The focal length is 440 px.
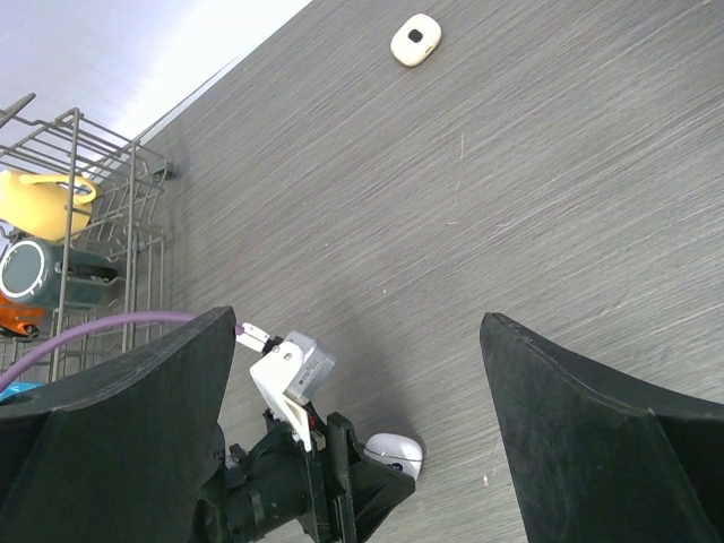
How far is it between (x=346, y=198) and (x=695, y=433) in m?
0.457

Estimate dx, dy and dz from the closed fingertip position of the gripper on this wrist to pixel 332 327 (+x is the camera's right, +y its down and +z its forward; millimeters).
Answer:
(-31, 42, 321)

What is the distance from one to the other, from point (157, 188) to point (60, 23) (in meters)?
0.219

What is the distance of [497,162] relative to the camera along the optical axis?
424 mm

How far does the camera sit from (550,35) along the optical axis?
42.6 cm

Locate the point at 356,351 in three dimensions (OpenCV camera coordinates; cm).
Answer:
(-0.7, 8.2, 45.2)

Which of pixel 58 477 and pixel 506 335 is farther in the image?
pixel 506 335

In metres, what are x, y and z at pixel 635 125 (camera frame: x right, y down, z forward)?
(0.232, -0.125, 0.375)

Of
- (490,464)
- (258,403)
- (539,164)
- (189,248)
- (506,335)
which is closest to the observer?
(506,335)

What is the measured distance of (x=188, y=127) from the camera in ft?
2.133

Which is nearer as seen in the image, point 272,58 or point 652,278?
point 652,278

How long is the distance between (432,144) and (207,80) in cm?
39.9

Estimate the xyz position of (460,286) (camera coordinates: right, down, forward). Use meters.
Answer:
(0.091, 0.015, 0.416)

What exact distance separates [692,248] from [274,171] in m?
0.438

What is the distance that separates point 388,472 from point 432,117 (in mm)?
347

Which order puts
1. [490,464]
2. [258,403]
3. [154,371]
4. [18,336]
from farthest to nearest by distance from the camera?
[18,336]
[258,403]
[490,464]
[154,371]

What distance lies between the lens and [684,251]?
0.341m

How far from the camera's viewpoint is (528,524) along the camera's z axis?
107 mm

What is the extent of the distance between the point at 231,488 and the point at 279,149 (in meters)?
0.399

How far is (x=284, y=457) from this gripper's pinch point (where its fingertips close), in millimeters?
208

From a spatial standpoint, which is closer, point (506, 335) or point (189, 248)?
point (506, 335)

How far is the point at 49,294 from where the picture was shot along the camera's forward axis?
53.5 cm

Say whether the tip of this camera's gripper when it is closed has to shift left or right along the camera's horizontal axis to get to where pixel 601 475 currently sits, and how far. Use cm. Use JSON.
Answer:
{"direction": "right", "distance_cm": 4.3}

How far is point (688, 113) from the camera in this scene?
359 millimetres

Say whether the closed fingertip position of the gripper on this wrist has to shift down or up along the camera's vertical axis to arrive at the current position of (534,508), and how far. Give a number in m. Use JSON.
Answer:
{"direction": "down", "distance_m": 0.038}

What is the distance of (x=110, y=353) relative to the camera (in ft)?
2.026

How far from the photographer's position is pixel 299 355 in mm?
301
